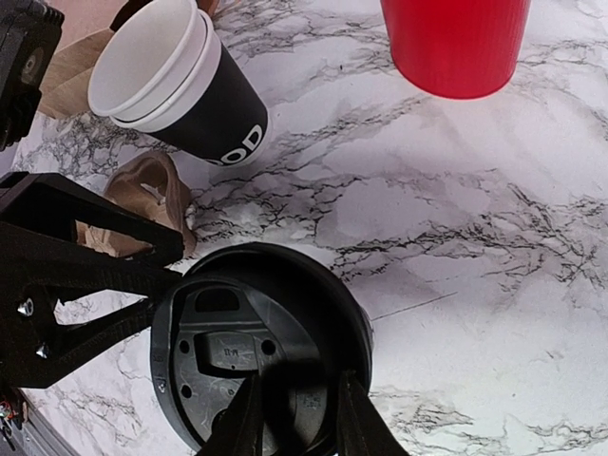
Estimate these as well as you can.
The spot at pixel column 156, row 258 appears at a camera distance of 153 millimeters.
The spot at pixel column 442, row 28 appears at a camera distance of 151 millimeters.
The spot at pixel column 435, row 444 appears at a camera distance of 166 millimeters.
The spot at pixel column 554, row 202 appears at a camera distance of 171 millimeters.
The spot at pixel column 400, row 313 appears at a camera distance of 195 millimeters.
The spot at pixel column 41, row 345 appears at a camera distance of 91 millimeters.
